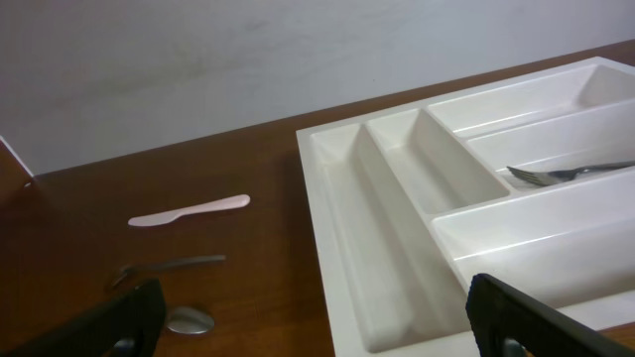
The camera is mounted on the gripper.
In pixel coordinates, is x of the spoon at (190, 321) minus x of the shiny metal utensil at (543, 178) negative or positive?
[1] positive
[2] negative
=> [2]
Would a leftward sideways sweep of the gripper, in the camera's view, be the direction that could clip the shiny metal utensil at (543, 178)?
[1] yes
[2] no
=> [2]
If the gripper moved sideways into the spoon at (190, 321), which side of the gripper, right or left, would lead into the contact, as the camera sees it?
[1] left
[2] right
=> [1]
